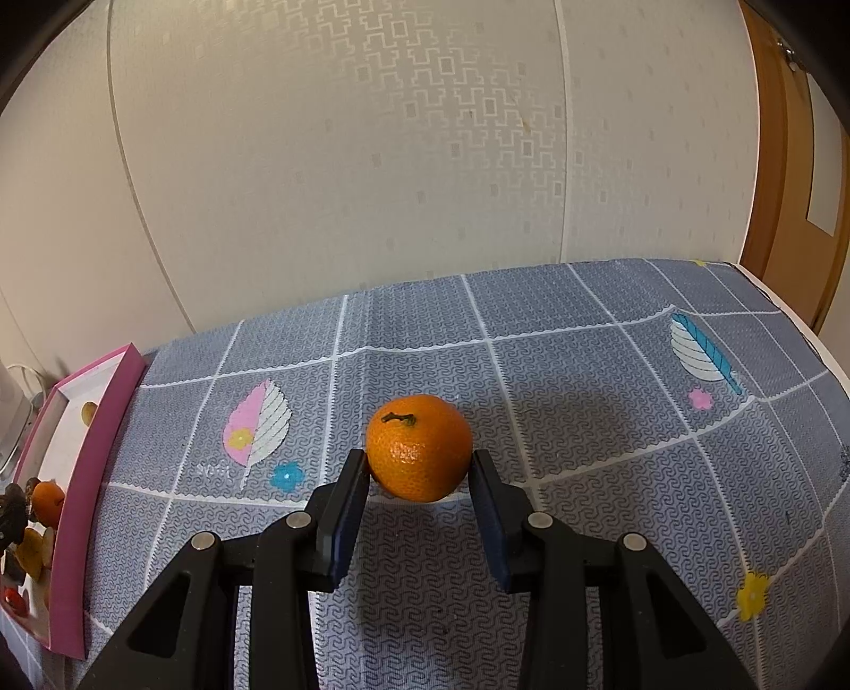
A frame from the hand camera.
Operator: Compared with 2 centimetres, is the mandarin orange seen at (420, 447) narrower? Yes or no?
Robot: No.
Operator: right or left: to end up in the horizontal centre of the frame, which way does the grey patterned cloth seen at (585, 404) move?
Robot: Left.
Operator: is the mandarin orange seen at (420, 447) left or right of the grey patterned cloth seen at (585, 404) in this picture?
Robot: Left.
Operator: The mandarin orange seen at (420, 447) is where the grey patterned cloth seen at (585, 404) needs to go. Does it have to move closer to the camera or farther from the camera?
Robot: Closer.
